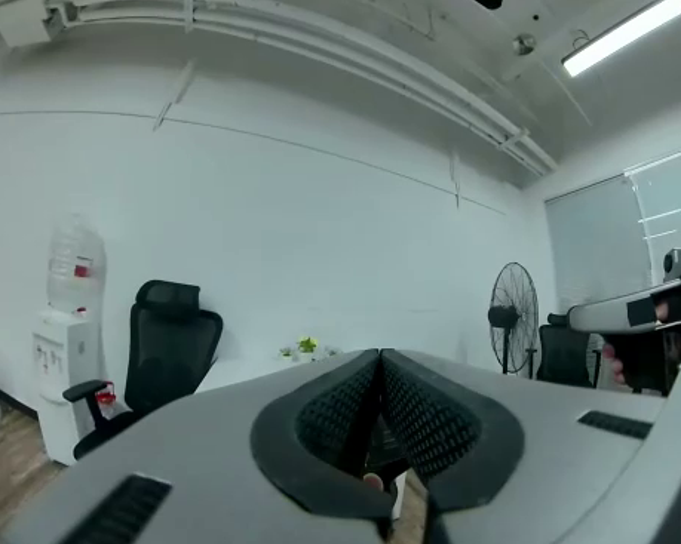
how far away is pixel 350,89 from the camera in this shot
No need to be exact. Tell me briefly. Close to 1.9 metres.
Please identify which of pixel 199,134 and pixel 453,316 is nearest the camera. Answer in a sentence. Pixel 199,134 is nearer the lens.
How far is pixel 488,344 from me, looking through this camera? No need to be exact. Answer in a sentence. Its depth is about 2.0 metres.
